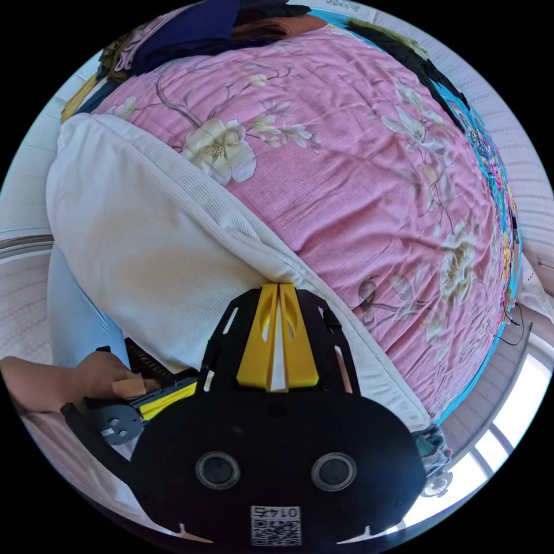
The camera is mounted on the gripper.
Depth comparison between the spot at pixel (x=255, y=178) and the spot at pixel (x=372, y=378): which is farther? The spot at pixel (x=372, y=378) lies farther out.
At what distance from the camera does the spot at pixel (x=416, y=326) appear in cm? Depth: 20.0 cm.
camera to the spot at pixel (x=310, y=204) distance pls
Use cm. Maybe 15.5 cm.
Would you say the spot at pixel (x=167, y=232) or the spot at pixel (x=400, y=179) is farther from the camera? The spot at pixel (x=400, y=179) is more distant.
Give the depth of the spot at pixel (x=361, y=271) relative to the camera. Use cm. Around 17.9 cm.
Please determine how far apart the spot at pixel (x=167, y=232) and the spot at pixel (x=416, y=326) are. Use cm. ~36.9 cm
